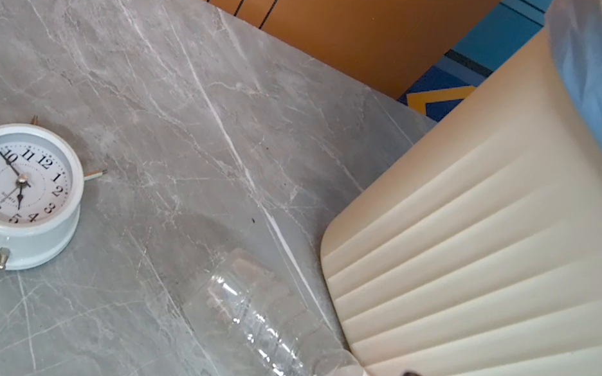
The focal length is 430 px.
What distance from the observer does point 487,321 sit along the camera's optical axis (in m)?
0.279

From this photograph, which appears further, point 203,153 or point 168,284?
point 203,153

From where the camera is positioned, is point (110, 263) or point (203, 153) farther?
point (203, 153)

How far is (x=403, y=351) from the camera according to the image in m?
0.328

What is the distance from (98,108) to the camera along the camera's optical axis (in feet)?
1.149

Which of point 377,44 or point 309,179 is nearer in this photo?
point 309,179

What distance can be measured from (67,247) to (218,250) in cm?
12.1

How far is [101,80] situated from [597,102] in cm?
34.1

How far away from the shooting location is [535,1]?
20.18 inches

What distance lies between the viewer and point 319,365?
0.289 metres

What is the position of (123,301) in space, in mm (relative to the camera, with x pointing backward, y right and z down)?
(-294, -127, 76)

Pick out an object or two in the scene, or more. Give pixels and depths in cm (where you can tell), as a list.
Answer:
- labelled bottle (256,329)
- alarm clock (15,197): 24.5 cm

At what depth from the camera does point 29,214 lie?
9.67 inches

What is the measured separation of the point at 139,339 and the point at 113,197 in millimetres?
104

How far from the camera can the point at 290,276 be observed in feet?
1.259

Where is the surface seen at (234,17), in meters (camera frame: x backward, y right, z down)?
(-0.509, -0.082, -0.193)

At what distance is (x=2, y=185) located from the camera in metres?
0.243

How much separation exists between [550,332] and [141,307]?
0.234m
